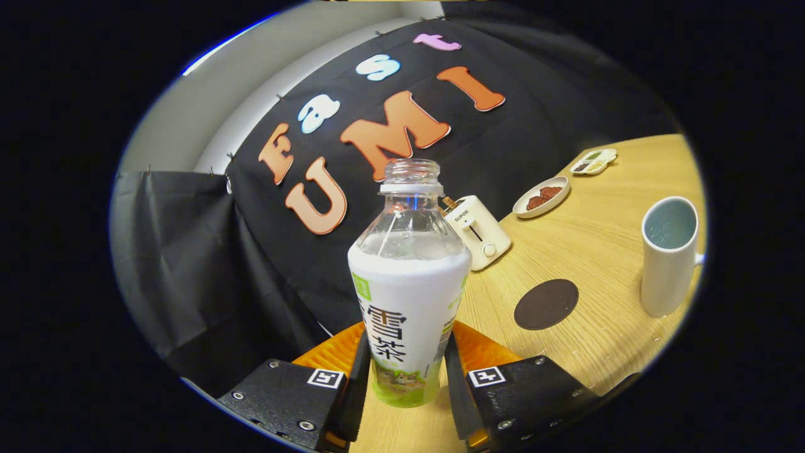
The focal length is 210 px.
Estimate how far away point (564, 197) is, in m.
0.393
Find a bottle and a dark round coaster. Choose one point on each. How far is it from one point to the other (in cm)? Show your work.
Bottle: pixel (407, 302), depth: about 7.9 cm
Dark round coaster: pixel (546, 304), depth: about 18.5 cm
Offset across the image: about 17.1 cm
Depth offset = 18.5 - 7.9 = 10.6 cm
Total distance = sqrt(offset across the image^2 + depth offset^2) = sqrt(17.1^2 + 10.6^2) = 20.1 cm
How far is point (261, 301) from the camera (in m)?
0.675
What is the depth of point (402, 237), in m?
0.084
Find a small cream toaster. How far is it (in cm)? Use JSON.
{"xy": [481, 232], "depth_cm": 40.3}
